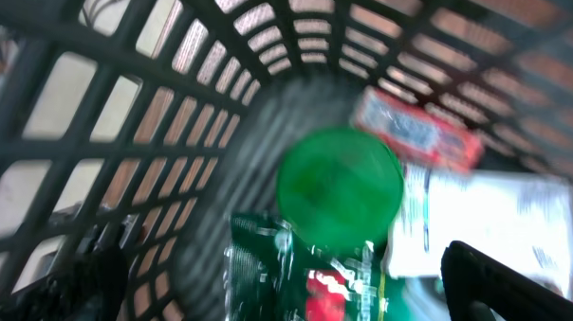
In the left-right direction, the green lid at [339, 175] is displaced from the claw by 2.7 cm right.
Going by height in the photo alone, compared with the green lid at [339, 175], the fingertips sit lower.
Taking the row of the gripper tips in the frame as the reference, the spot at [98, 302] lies below it.
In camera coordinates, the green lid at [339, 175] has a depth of 15.7 cm.
